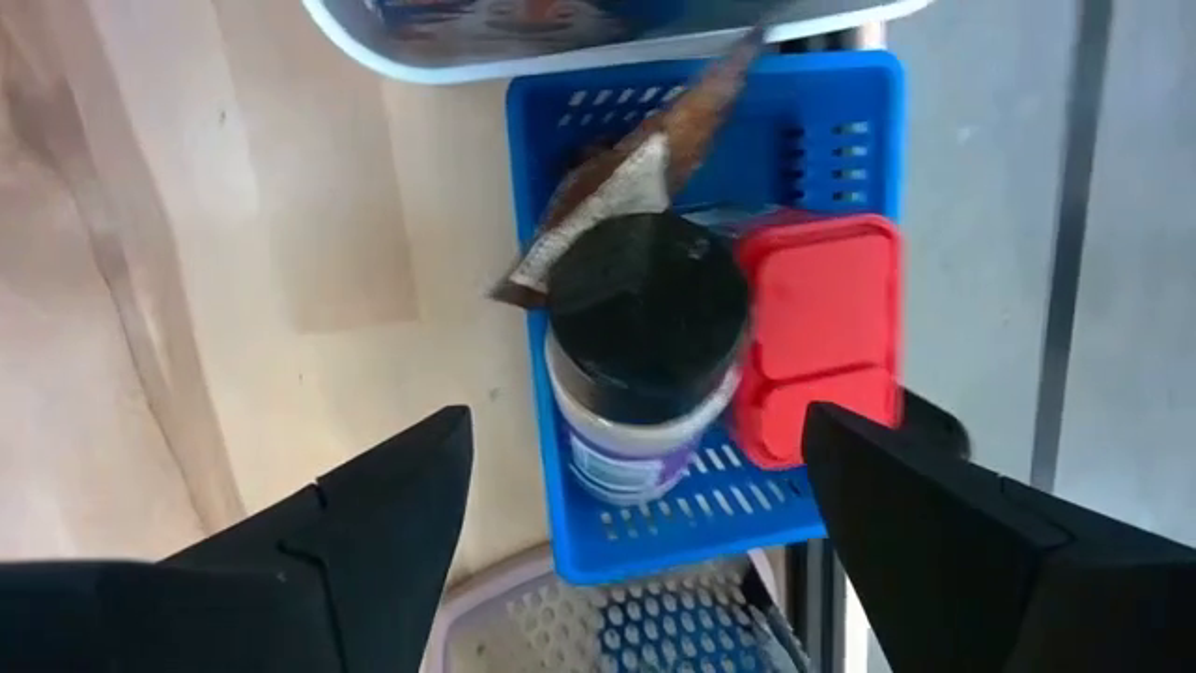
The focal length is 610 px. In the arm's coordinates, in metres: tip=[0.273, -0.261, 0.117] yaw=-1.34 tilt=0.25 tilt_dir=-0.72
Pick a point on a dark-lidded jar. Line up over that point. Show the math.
Dark-lidded jar: at (645, 318)
Where the gripper would land: (632, 408)
Offset right in the picture ≈ 0.002 m
Offset up in the picture ≈ 0.018 m
Picture right, in the arm's axes = (cos(yaw), sin(yaw)) = (cos(-1.34), sin(-1.34)) = (0.229, -0.973)
Picture up, in the arm's axes = (-sin(yaw), cos(yaw)) = (0.973, 0.229)
Move = offset right * picture right + offset up * picture up = 0.002 * (0.229, -0.973) + 0.018 * (0.973, 0.229) = (0.018, 0.002) m
Target = tip + move = (0.273, -0.261) + (0.018, 0.002) = (0.291, -0.259) m
Distance to move = sqrt(0.018^2 + 0.002^2) = 0.018 m
Lined up already (within 0.02 m)? 0.018 < 0.02, so yes
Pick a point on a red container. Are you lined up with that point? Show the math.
Red container: at (817, 337)
Where the gripper would land: (632, 408)
Offset right in the picture ≈ 0.056 m
Offset up in the picture ≈ 0.006 m
Picture right, in the arm's axes = (cos(yaw), sin(yaw)) = (cos(-1.34), sin(-1.34)) = (0.229, -0.973)
Picture up, in the arm's axes = (-sin(yaw), cos(yaw)) = (0.973, 0.229)
Move = offset right * picture right + offset up * picture up = 0.056 * (0.229, -0.973) + 0.006 * (0.973, 0.229) = (0.019, -0.053) m
Target = tip + move = (0.273, -0.261) + (0.019, -0.053) = (0.292, -0.314) m
Distance to move = sqrt(0.019^2 + (-0.053)^2) = 0.056 m
Lined up (within 0.02 m)? 0.056 >= 0.02, so no
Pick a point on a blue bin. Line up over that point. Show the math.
Blue bin: at (763, 165)
Where the gripper would land: (632, 408)
Offset right in the picture ≈ 0.076 m
Offset up in the picture ≈ 0.053 m
Picture right, in the arm's axes = (cos(yaw), sin(yaw)) = (cos(-1.34), sin(-1.34)) = (0.229, -0.973)
Picture up, in the arm's axes = (-sin(yaw), cos(yaw)) = (0.973, 0.229)
Move = offset right * picture right + offset up * picture up = 0.076 * (0.229, -0.973) + 0.053 * (0.973, 0.229) = (0.069, -0.062) m
Target = tip + move = (0.273, -0.261) + (0.069, -0.062) = (0.342, -0.323) m
Distance to move = sqrt(0.069^2 + (-0.062)^2) = 0.093 m
Lined up already (within 0.02 m)? 0.093 >= 0.02, so no
